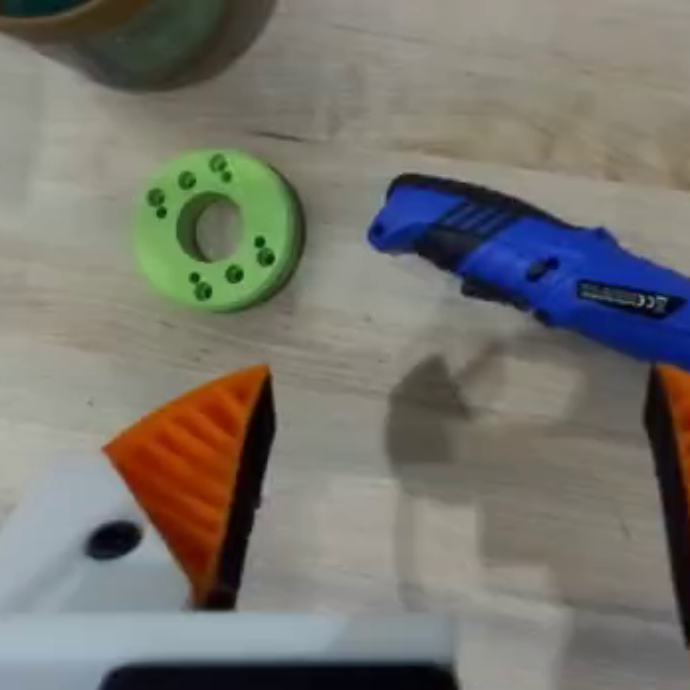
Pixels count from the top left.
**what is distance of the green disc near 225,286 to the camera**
15.1 inches, roughly.

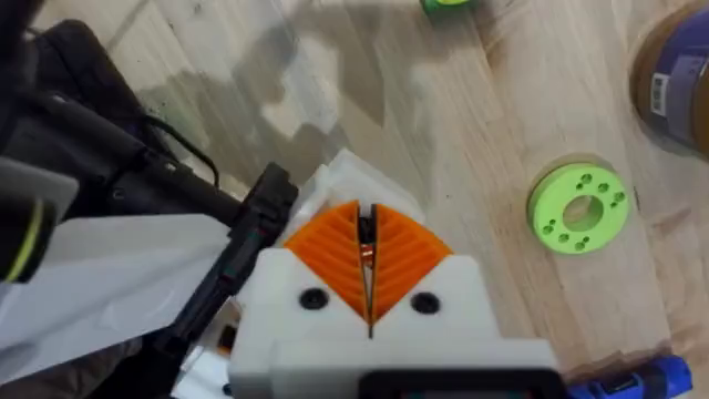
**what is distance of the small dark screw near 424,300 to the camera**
5.2 inches, roughly.

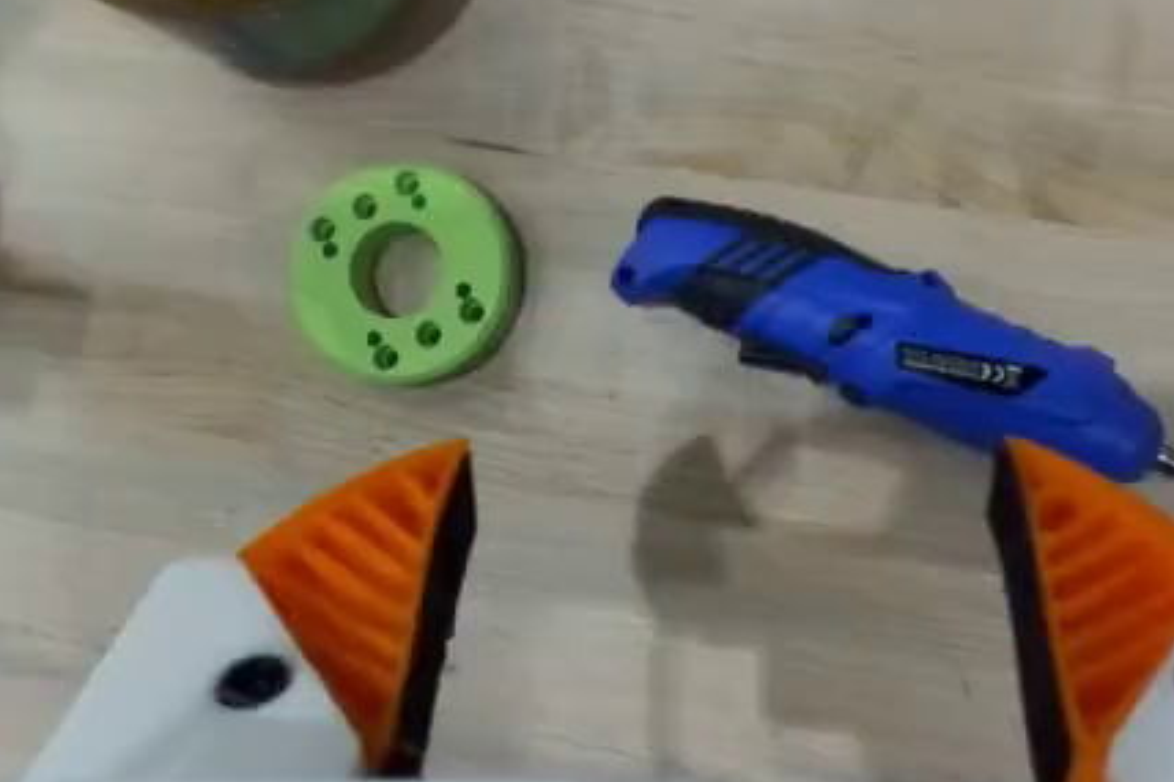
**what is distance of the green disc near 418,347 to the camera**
15.3 inches, roughly.

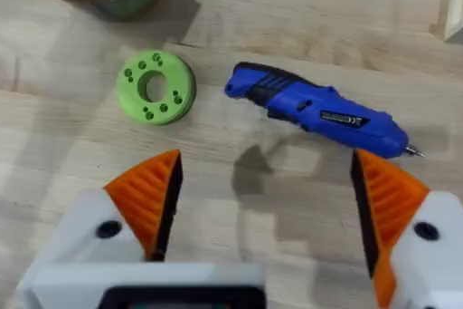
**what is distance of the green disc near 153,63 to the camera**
15.2 inches, roughly.

